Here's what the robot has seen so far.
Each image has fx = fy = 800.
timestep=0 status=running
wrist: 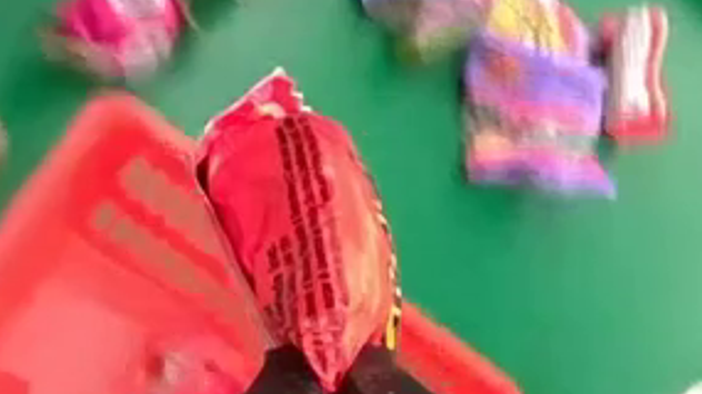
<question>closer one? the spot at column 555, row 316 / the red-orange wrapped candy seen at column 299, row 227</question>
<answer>The red-orange wrapped candy seen at column 299, row 227 is closer to the camera.</answer>
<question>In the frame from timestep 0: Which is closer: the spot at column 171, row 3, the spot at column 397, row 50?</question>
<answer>Pretty sure it's the spot at column 171, row 3.</answer>
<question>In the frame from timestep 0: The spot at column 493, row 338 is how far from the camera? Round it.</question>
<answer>The camera is 32 centimetres from the spot at column 493, row 338.</answer>
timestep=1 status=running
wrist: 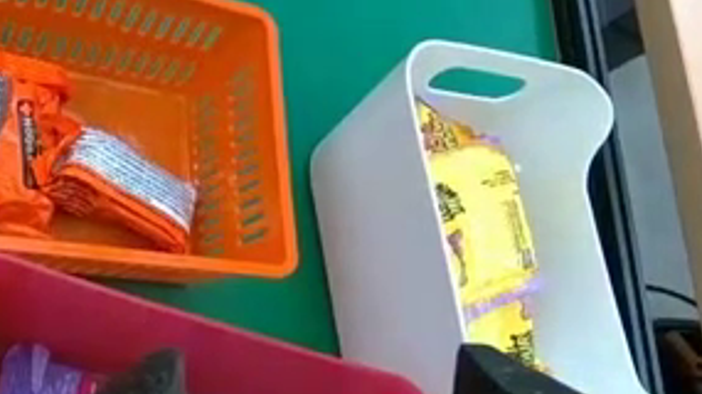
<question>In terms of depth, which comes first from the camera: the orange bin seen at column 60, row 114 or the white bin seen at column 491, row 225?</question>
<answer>The nearer one is the orange bin.</answer>
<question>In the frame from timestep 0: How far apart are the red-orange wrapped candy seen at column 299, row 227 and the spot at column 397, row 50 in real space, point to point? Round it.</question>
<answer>Best guess: 25 centimetres.</answer>
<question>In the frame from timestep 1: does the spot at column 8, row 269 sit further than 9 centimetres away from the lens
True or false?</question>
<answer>true</answer>
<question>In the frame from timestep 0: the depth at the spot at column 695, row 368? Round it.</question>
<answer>Estimated at 39 centimetres.</answer>
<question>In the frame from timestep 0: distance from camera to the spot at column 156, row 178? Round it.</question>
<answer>I'd say 21 centimetres.</answer>
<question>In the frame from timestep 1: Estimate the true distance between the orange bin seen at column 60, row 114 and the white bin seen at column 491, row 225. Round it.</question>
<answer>Approximately 19 centimetres.</answer>
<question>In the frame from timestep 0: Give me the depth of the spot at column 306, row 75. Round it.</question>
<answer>About 32 centimetres from the camera.</answer>
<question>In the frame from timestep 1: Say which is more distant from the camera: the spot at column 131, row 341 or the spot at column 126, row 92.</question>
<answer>That's the spot at column 126, row 92.</answer>
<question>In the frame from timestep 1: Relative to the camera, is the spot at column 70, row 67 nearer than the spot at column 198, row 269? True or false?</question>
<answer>false</answer>
